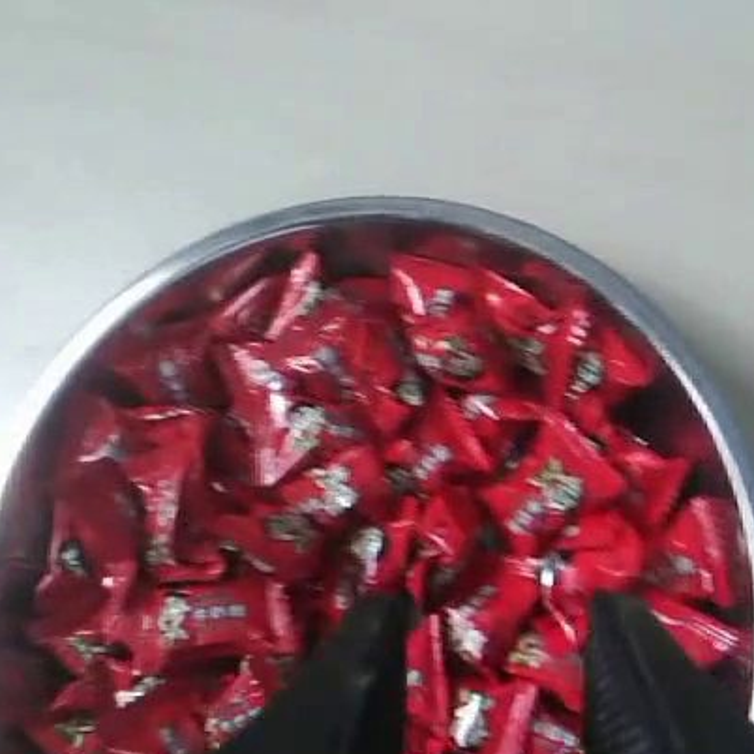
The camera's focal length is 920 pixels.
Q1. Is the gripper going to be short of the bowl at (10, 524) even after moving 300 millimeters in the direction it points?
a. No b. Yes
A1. a.

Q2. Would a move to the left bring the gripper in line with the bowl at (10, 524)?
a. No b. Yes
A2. b.

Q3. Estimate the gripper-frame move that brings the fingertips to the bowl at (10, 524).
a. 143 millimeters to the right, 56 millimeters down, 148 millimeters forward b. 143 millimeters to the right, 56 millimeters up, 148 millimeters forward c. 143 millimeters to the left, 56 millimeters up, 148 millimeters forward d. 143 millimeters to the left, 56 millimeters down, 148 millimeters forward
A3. d.

